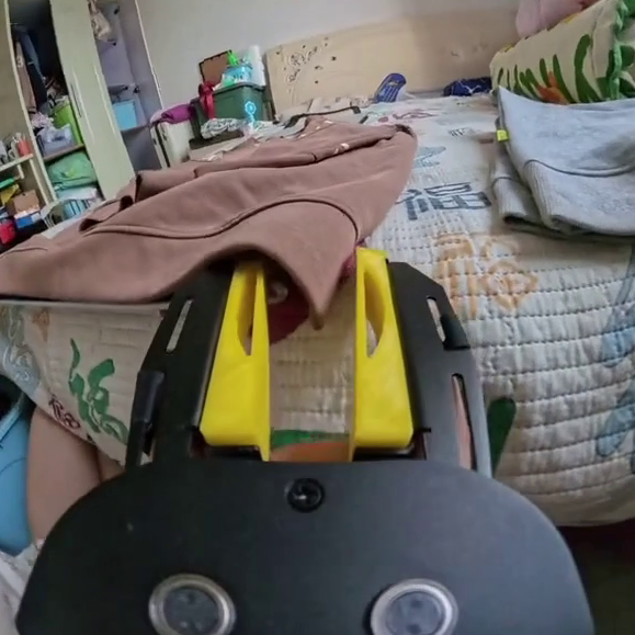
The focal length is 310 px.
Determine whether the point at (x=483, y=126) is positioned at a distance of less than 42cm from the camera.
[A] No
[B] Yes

[A] No

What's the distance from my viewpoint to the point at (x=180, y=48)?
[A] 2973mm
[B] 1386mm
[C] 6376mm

[A] 2973mm

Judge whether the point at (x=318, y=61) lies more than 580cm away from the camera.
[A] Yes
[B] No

[B] No

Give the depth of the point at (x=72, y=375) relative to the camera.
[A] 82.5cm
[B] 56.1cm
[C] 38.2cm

[C] 38.2cm

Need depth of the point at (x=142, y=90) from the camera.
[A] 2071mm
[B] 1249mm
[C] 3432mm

[C] 3432mm

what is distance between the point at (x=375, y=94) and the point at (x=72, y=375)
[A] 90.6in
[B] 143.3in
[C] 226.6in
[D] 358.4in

[B] 143.3in

